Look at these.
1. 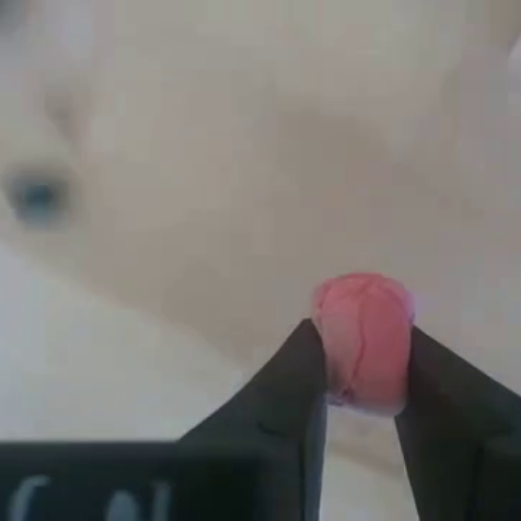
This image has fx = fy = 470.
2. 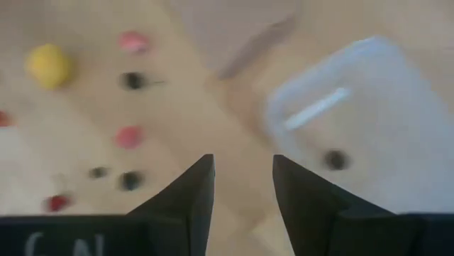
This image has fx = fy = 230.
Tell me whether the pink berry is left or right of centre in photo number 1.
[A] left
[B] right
[B] right
